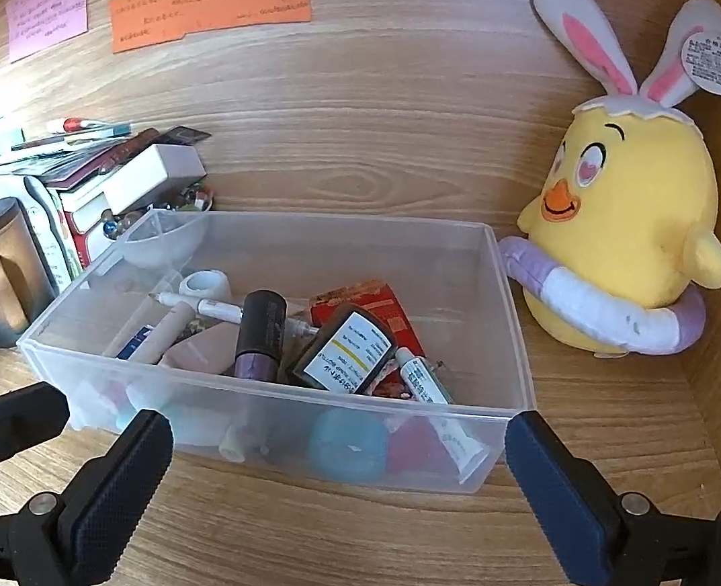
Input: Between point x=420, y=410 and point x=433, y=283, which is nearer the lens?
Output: Point x=420, y=410
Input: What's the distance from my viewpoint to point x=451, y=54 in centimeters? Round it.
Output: 29 centimetres
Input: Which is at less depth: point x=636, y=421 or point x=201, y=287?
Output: Point x=636, y=421
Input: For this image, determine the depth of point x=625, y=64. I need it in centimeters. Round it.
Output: 22 centimetres
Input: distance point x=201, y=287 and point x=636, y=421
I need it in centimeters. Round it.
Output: 33 centimetres
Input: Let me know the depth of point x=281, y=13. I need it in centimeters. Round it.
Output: 28 centimetres
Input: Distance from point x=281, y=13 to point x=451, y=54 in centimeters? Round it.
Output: 14 centimetres
